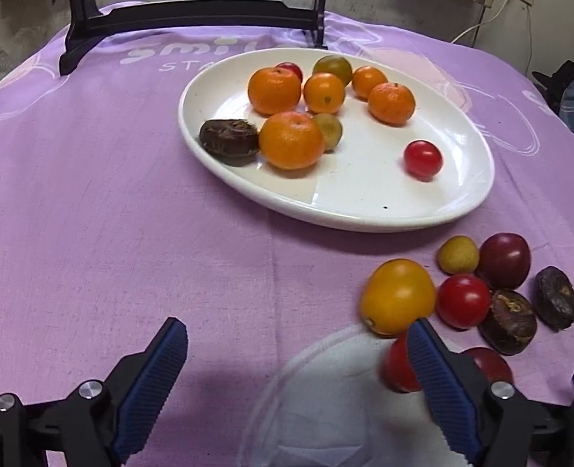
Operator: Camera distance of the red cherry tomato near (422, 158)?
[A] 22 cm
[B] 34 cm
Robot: A
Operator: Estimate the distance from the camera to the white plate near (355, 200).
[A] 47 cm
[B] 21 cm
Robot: B
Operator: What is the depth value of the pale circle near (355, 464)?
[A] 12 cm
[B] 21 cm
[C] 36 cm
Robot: A
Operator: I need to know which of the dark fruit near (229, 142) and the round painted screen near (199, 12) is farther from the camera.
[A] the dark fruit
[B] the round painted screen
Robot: B
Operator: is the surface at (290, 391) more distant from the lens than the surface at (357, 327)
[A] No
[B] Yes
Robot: A
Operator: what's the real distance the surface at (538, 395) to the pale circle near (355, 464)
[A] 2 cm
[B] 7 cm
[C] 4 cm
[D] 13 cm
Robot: D
